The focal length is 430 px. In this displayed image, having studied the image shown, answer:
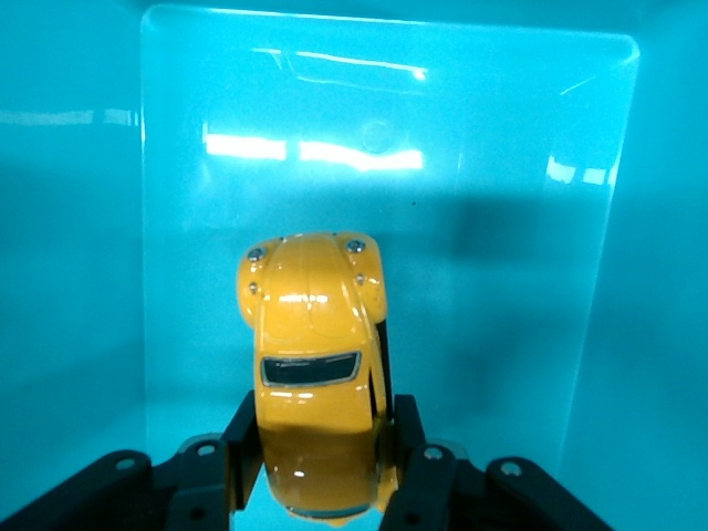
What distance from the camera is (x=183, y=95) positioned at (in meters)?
0.198

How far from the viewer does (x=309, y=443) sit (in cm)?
12.7

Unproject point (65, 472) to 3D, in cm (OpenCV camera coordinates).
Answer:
(-12.0, 8.3, 17.4)

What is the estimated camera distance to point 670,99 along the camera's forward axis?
0.168 meters

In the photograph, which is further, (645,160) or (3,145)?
(645,160)

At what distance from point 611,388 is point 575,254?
2.46 inches

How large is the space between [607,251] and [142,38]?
0.236 meters

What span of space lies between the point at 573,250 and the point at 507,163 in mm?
52

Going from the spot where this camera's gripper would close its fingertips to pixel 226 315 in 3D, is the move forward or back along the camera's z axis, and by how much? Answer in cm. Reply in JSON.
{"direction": "forward", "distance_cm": 5.2}

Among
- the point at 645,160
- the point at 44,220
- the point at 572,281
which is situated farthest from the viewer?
the point at 572,281

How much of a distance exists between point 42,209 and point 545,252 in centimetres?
20.9

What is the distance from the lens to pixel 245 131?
0.200 metres

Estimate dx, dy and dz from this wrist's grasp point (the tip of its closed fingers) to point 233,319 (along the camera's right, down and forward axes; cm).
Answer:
(-5.2, -3.8, 5.2)

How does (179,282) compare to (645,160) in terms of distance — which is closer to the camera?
(645,160)

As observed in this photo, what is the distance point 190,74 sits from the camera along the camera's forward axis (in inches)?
7.72

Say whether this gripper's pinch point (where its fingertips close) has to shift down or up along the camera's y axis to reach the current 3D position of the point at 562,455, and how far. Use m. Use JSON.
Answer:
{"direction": "down", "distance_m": 0.034}

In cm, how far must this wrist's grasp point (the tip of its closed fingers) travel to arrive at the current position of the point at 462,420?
8.7

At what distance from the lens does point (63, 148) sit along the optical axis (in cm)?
16.0

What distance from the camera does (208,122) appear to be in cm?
20.0

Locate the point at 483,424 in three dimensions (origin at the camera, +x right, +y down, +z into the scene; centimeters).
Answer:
(6.5, 7.9, 22.0)

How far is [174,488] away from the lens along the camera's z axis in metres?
0.105

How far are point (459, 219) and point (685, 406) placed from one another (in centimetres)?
11.3

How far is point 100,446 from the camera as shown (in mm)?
193

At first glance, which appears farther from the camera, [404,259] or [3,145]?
[404,259]

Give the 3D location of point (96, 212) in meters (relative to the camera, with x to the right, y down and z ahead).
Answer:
(-0.109, -0.024, 0.179)

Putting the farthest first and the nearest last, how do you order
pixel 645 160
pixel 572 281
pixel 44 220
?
pixel 572 281, pixel 645 160, pixel 44 220
